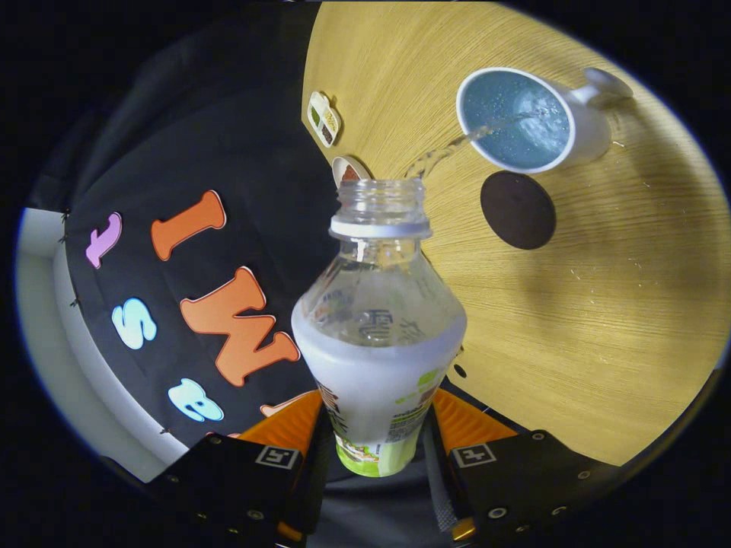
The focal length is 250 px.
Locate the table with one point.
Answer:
[607,320]

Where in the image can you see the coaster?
[517, 210]

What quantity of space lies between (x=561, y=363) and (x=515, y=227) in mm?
271

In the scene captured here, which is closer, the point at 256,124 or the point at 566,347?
the point at 566,347

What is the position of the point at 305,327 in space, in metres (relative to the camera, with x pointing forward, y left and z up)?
(0.078, 0.020, -0.020)

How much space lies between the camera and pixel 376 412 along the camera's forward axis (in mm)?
78

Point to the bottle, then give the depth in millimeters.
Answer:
(378, 335), 70 millimeters

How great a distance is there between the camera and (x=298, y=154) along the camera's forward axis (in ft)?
2.282

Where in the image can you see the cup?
(531, 122)

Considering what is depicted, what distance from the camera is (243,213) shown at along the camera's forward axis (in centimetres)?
66.4

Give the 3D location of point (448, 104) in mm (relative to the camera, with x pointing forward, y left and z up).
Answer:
(239, -104, 257)

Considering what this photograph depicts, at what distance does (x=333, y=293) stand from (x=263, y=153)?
32.13 inches

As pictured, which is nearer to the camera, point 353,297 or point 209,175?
point 353,297

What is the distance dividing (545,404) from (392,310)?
0.564m

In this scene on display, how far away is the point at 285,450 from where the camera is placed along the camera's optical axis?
66 mm

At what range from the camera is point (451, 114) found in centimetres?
24.9

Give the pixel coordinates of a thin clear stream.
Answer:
(447,152)

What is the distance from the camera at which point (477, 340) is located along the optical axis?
0.509 metres

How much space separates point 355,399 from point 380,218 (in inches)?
2.73

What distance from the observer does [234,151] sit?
65.4cm

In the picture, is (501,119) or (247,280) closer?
(501,119)

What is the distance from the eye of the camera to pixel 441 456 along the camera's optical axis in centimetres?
6.7
